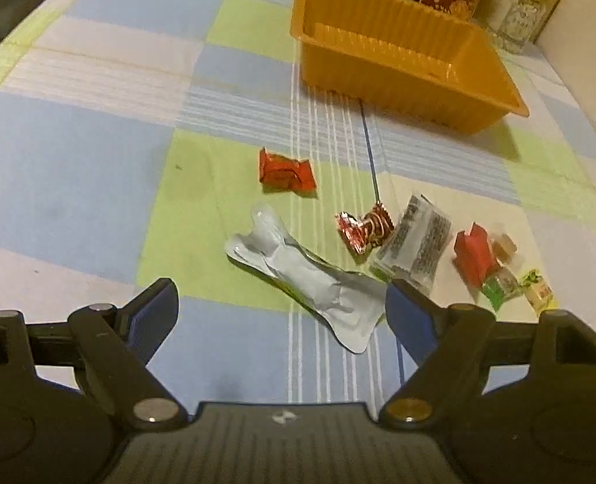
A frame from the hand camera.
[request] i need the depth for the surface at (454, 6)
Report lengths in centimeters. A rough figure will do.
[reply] 62
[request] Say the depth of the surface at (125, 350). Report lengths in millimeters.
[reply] 80
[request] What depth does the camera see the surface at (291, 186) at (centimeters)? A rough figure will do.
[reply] 34
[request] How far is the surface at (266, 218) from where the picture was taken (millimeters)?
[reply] 284
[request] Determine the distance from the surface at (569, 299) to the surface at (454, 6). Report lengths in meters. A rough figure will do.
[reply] 0.53
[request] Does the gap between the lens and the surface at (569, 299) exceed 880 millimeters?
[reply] no
